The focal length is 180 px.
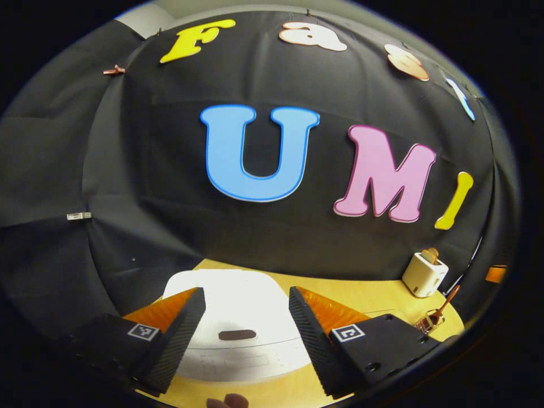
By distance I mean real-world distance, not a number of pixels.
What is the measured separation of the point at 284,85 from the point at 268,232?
52.1 cm

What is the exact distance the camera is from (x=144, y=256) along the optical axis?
60.8 cm

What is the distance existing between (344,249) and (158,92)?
3.009 feet

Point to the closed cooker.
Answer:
(237, 323)

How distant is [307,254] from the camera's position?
616 mm

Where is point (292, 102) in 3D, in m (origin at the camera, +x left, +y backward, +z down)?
(-0.065, -0.430, -0.319)

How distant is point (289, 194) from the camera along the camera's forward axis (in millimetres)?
520

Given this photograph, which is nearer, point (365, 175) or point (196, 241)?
point (365, 175)

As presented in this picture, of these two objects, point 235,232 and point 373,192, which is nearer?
point 373,192

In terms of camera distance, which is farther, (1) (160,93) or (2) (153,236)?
(2) (153,236)

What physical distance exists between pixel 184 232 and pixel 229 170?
0.33 metres

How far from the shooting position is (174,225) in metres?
0.61

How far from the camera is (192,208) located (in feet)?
1.88

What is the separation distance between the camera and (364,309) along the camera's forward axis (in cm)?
48.1

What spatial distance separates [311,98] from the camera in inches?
16.55

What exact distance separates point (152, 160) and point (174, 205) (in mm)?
208

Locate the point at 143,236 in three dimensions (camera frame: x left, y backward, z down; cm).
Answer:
(52.6, -59.8, 15.2)

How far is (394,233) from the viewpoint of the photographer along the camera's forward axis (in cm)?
54.2
